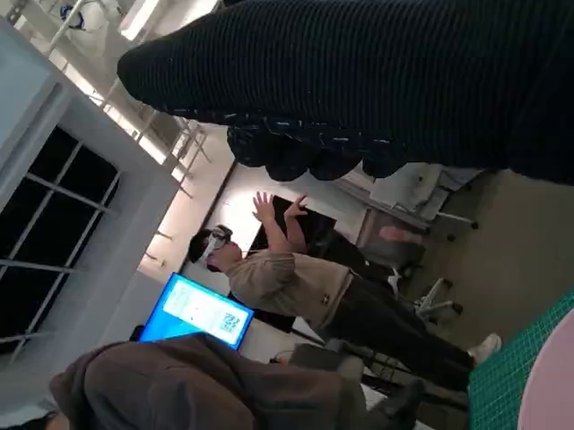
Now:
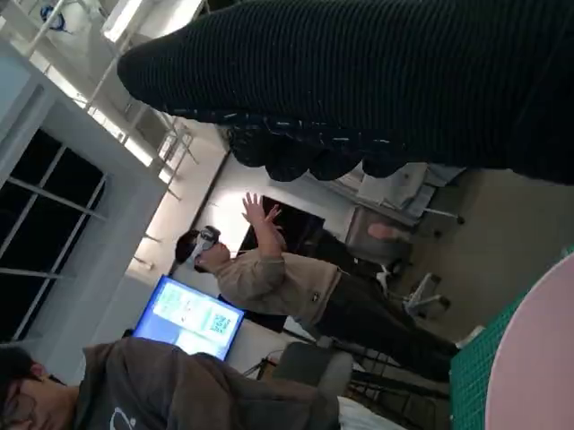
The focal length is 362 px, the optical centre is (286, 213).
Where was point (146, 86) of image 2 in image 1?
on the gripper
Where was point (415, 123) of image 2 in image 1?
on the gripper
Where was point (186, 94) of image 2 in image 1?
on the gripper
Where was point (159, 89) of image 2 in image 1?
on the gripper
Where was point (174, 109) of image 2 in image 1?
on the gripper
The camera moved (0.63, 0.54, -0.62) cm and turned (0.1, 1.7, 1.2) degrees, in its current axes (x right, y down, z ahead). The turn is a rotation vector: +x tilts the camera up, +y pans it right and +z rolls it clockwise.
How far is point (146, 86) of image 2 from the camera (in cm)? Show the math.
Same point in image 1: it moves with the camera, so can't triangulate
Estimated depth ≈ 8.6 cm
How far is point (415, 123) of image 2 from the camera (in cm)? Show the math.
Same point in image 1: it moves with the camera, so can't triangulate
Estimated depth ≈ 6.8 cm
